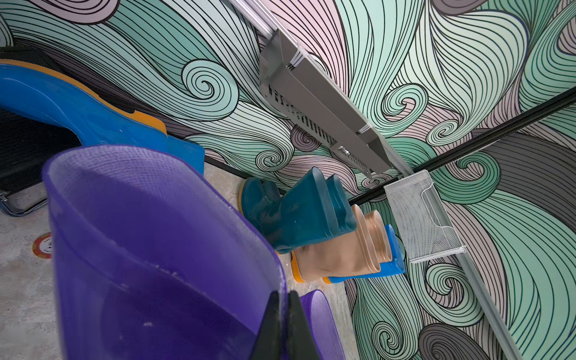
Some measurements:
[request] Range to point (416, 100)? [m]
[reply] Somewhere near 0.559 m.
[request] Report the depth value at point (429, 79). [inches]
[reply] Roughly 20.2 in.
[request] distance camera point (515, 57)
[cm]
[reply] Roughly 48.7 cm.
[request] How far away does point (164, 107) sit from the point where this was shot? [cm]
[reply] Close to 51.4 cm.
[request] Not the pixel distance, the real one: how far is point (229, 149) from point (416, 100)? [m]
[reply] 0.563 m
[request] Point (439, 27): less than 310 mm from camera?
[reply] Nope
